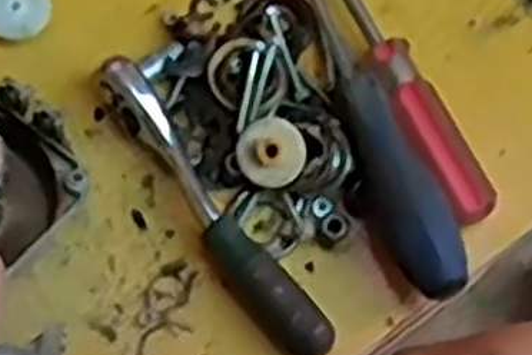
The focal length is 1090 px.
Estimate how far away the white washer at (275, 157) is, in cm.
45.0
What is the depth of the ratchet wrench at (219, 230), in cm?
45.0
